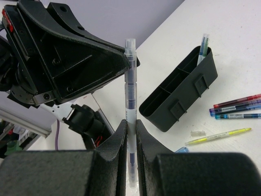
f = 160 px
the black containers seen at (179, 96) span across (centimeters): 10.5
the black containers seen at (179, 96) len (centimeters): 22.7
